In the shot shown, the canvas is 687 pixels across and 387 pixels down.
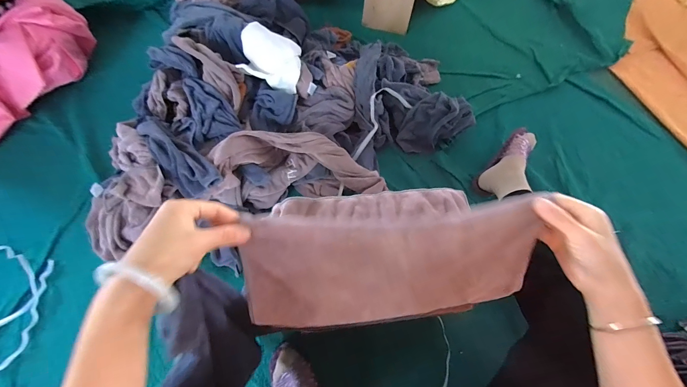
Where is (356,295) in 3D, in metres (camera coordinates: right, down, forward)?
(0.016, 0.123, 0.361)

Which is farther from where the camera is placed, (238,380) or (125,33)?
(125,33)

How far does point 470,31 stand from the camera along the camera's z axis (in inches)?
45.56

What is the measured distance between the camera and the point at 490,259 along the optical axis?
1.212 feet

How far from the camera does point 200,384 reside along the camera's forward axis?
383 mm

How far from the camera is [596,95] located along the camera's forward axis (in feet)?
3.31

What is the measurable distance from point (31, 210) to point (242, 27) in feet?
2.38

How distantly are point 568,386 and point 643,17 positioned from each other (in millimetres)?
1514

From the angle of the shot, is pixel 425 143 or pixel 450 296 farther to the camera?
pixel 425 143

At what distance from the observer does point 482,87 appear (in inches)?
40.04

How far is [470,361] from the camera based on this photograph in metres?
0.66

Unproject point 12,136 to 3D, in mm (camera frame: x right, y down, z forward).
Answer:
(-930, -161, 844)

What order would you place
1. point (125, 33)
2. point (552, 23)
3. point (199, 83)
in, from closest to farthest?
point (199, 83) → point (125, 33) → point (552, 23)

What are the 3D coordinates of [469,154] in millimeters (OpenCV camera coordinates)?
(369, -115, 881)

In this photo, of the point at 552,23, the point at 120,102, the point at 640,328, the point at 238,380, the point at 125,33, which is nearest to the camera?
the point at 640,328

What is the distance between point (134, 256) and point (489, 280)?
0.39 m

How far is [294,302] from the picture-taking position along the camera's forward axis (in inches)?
14.30

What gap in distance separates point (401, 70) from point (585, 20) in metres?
0.90

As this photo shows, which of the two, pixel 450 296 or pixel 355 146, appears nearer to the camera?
pixel 450 296

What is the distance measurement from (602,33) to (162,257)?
1.57 metres

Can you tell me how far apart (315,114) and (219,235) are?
0.58 m

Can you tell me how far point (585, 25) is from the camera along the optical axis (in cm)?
114.9

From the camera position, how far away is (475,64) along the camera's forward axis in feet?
3.55
